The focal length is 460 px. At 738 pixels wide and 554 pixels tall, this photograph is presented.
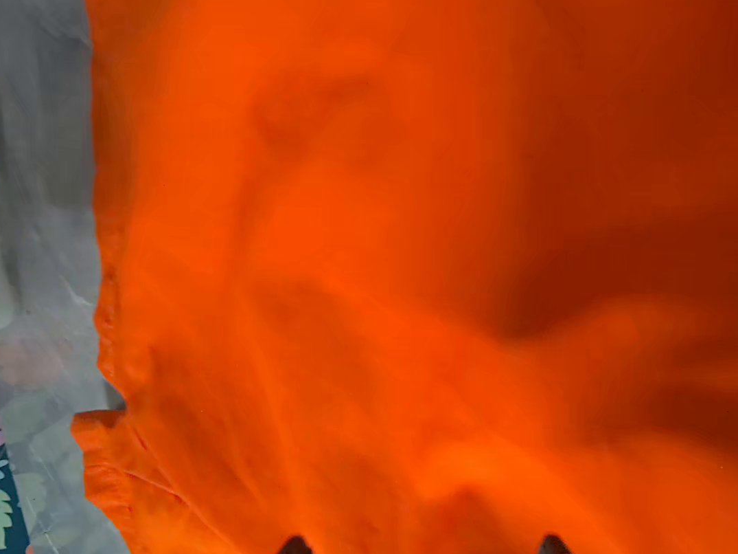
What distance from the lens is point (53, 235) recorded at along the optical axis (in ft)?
1.135

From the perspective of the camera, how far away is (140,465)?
0.868 feet

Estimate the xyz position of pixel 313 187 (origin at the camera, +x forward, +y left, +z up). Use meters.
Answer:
(0.145, 0.016, 0.025)

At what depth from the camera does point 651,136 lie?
90 millimetres

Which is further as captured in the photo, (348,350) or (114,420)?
(114,420)

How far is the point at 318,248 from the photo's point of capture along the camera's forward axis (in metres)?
0.146

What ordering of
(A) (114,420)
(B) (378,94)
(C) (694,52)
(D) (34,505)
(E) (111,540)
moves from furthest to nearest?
(D) (34,505) → (E) (111,540) → (A) (114,420) → (B) (378,94) → (C) (694,52)

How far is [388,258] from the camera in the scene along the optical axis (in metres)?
0.131

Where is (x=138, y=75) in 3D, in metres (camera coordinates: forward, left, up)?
(0.196, 0.090, 0.074)

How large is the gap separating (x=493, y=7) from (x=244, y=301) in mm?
119

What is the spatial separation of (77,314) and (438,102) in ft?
1.058

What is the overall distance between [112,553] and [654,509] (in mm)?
429

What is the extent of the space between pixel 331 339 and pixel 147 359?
0.411 feet

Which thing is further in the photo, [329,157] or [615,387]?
[329,157]

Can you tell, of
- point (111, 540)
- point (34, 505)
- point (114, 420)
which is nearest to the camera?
point (114, 420)

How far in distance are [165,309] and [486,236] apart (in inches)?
6.14

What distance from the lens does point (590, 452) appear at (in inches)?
4.32

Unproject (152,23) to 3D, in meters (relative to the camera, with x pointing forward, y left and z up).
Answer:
(0.184, 0.079, 0.088)

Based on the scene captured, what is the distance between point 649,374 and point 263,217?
4.82 inches

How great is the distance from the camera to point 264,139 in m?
0.155

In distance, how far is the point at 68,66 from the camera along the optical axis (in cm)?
28.4

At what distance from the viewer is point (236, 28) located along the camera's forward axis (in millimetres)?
154

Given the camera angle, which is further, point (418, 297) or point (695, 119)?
point (418, 297)
